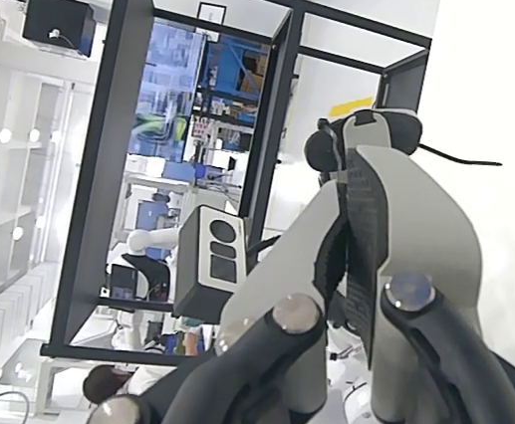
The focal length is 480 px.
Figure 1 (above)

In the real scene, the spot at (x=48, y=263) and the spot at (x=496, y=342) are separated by 555.7 centimeters, point to point.
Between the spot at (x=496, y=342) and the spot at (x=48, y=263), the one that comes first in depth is the spot at (x=496, y=342).
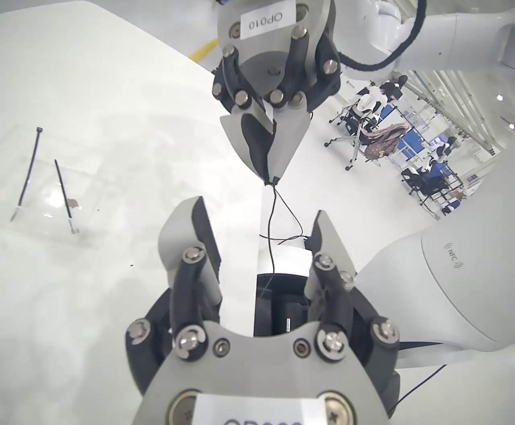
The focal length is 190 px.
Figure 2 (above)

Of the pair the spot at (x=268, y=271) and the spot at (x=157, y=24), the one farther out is the spot at (x=157, y=24).
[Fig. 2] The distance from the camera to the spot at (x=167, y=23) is 202.3 centimeters.
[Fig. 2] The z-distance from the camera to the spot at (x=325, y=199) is 195.0 centimeters.
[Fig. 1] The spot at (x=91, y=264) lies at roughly 101.8 centimeters from the camera.
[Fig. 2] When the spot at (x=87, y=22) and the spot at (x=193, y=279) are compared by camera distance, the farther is the spot at (x=87, y=22).
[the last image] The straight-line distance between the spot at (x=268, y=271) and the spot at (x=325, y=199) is 149.7 centimeters.
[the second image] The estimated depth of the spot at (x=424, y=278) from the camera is 29.4 centimeters.
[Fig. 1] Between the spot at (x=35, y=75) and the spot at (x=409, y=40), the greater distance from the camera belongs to the spot at (x=35, y=75).
